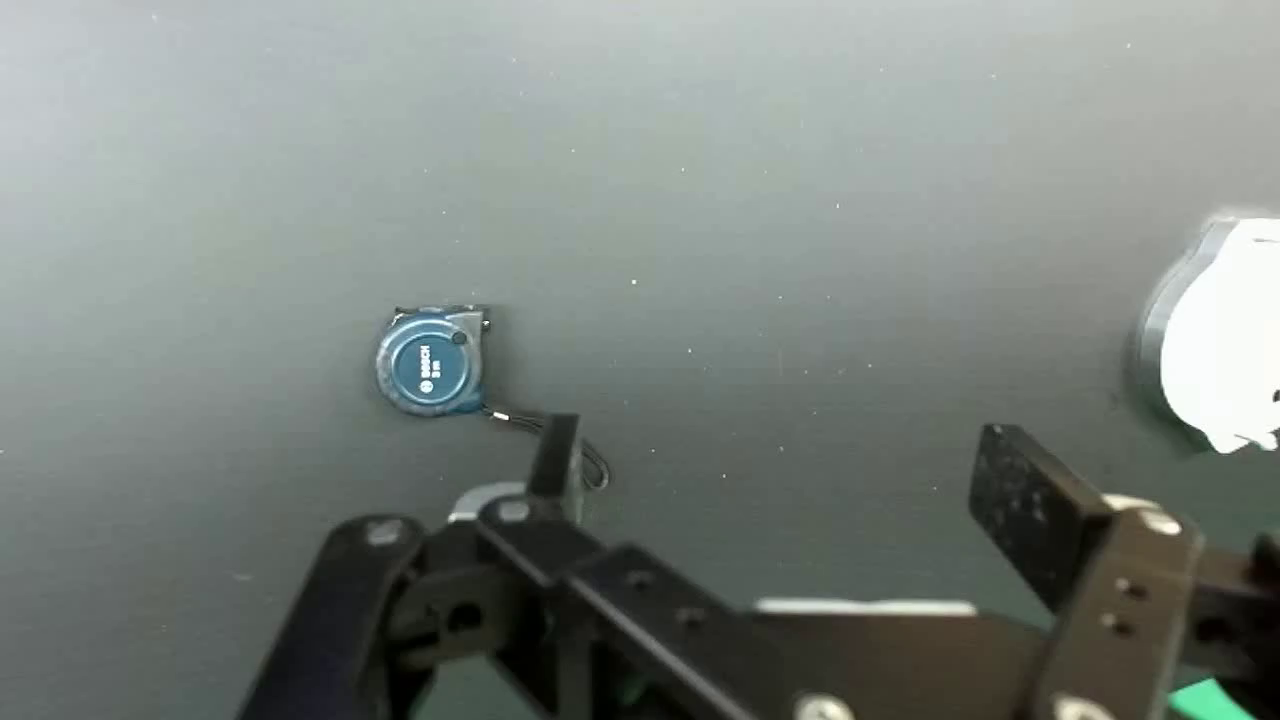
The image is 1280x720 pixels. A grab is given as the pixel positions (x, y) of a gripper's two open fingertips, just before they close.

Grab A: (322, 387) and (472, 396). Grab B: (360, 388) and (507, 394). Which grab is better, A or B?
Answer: B

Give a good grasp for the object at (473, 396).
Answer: [[362, 352], [499, 356]]

